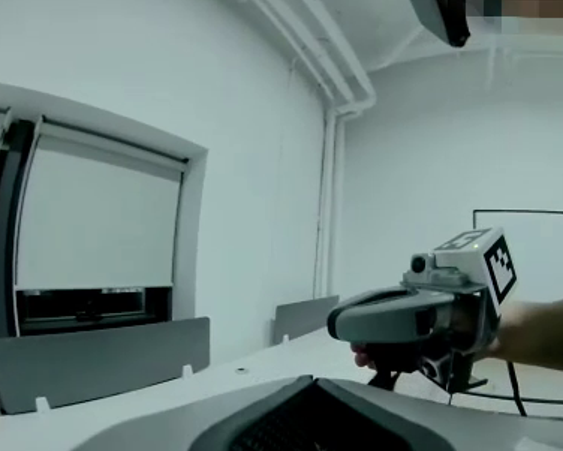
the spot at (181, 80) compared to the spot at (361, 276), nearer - The spot at (181, 80).
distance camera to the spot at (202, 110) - 1108 mm.
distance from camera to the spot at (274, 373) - 889 mm.
